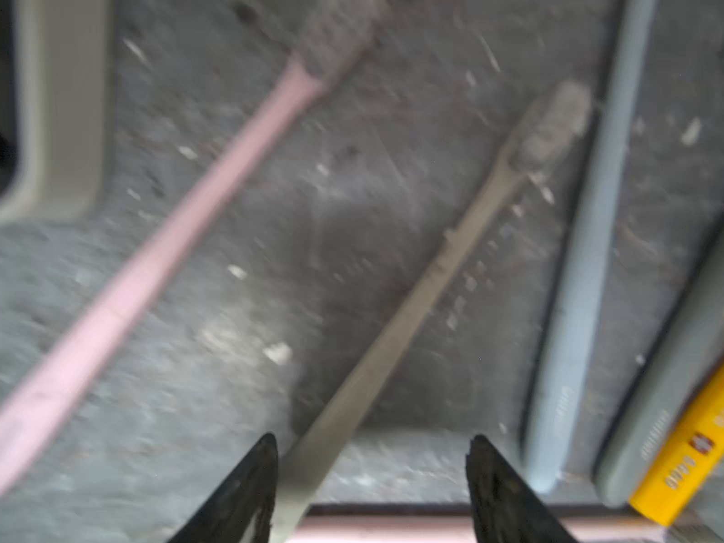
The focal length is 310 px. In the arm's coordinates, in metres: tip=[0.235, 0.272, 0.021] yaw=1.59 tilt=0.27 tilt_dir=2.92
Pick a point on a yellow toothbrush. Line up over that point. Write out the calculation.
Yellow toothbrush: at (702, 444)
Where the gripper would land: (378, 421)
Error right in the picture ~ 0.116 m
Error up in the picture ~ -0.008 m
Picture right, in the arm's axes = (cos(yaw), sin(yaw)) = (cos(1.59), sin(1.59)) = (-0.019, 1.000)
Picture up, in the arm's axes = (-sin(yaw), cos(yaw)) = (-1.000, -0.019)
Move = error right * picture right + error up * picture up = 0.116 * (-0.019, 1.000) + (-0.008) * (-1.000, -0.019) = (0.006, 0.116) m
Target = tip + move = (0.235, 0.272) + (0.006, 0.116) = (0.241, 0.388) m
Length of the move = sqrt(0.006**2 + 0.116**2) = 0.116 m
Lined up before the move (within 0.02 m)? 0.116 >= 0.02, so no
